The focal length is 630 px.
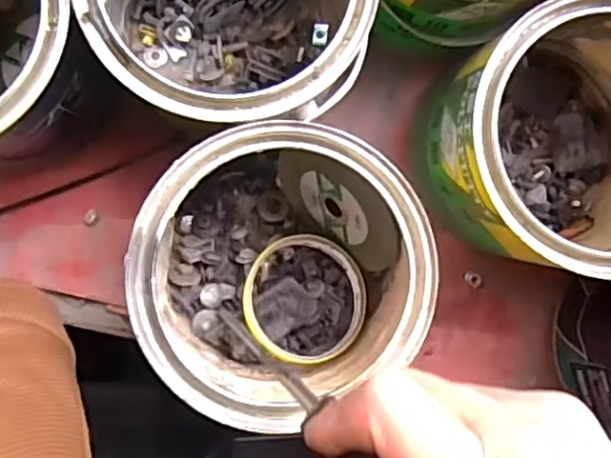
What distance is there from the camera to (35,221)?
477mm

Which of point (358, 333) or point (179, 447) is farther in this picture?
point (179, 447)

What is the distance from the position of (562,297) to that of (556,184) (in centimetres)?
8.7

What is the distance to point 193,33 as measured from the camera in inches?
18.18

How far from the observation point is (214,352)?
0.440m

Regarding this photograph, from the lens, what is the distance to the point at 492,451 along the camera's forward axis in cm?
20.1

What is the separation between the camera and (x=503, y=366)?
0.503 meters

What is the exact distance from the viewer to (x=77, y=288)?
0.485m

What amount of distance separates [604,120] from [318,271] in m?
0.251

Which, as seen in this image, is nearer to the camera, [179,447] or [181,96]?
[181,96]

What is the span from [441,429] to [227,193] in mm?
289

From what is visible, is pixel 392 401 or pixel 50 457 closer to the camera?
pixel 392 401

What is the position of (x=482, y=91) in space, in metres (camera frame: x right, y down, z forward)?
(0.097, -0.075, 0.338)

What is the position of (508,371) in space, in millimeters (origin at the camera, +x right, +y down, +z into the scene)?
(159, 111, 503)

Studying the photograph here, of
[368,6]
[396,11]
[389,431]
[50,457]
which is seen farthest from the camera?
[396,11]

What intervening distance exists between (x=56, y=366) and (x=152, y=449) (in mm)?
431

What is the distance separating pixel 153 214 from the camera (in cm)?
32.9

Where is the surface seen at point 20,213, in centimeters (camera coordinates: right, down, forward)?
(-21.6, -1.2, 47.9)

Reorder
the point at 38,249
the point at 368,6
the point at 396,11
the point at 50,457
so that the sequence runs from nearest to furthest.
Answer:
the point at 50,457, the point at 368,6, the point at 396,11, the point at 38,249

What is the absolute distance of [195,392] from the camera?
0.336m

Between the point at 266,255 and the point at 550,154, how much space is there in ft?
0.759

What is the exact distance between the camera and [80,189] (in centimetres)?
47.5

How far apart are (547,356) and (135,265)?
1.085ft
